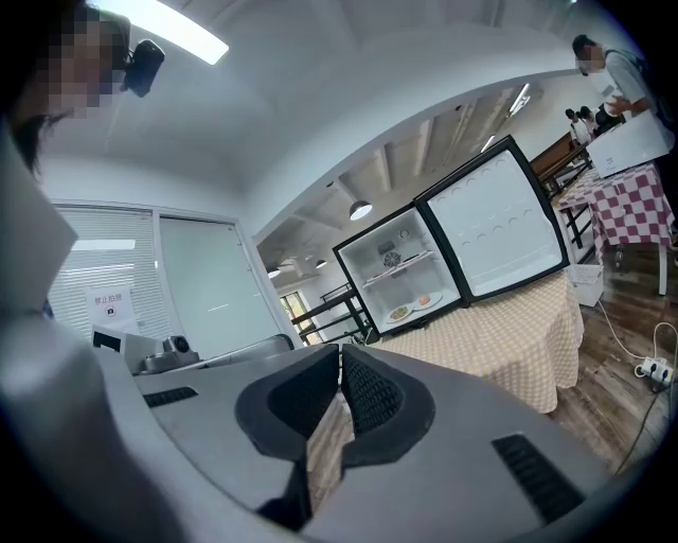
Camera-to-spot at pixel <427, 238> range? Give it in metres.
=> 0.61
If I'm looking through this camera, how far away is the spot at pixel <476, 212>? Give it in metres.
=> 0.42
Determine whether the spot at pixel <262, 173> or the spot at pixel <414, 188> is closer to the camera.
=> spot at pixel <262, 173>
between the spot at pixel <478, 280> and the spot at pixel <333, 279> which is further from camera
=> spot at pixel <333, 279>
